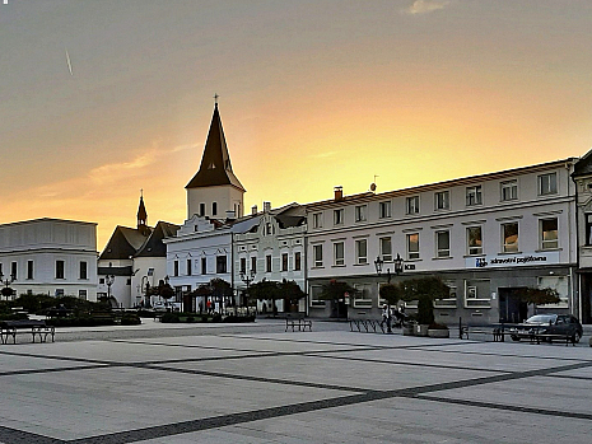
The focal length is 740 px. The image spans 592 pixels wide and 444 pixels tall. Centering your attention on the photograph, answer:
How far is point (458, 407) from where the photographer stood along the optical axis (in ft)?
38.0

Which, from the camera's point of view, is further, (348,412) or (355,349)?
(355,349)

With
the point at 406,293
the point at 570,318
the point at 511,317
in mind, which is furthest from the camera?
the point at 511,317

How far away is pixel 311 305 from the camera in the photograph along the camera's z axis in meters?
60.3

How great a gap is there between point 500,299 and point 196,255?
39.3 metres

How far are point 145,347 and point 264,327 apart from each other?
14.1 meters

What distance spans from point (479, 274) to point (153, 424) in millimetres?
38774

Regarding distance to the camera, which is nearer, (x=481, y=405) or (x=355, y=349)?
(x=481, y=405)

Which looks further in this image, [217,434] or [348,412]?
[348,412]

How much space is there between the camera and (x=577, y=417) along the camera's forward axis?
423 inches

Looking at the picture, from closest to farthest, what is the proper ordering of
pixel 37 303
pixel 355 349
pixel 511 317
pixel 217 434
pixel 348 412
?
pixel 217 434 < pixel 348 412 < pixel 355 349 < pixel 511 317 < pixel 37 303

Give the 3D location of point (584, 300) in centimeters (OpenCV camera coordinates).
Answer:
(1546, 423, 4020)

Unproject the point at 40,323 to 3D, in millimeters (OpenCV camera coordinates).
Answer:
(-9630, 3835, 27671)

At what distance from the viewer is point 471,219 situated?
4696 centimetres

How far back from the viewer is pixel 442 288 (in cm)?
3788

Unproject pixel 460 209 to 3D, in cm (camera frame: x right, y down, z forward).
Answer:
(1045, -80, 4767)

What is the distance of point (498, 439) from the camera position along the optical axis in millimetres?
9064

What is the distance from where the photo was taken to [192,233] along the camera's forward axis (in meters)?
78.0

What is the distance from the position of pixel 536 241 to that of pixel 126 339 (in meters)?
24.7

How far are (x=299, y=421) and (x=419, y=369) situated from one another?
26.6 feet

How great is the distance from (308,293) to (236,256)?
12474 mm

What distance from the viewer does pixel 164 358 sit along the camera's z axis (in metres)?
20.0

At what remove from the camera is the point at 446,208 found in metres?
48.8
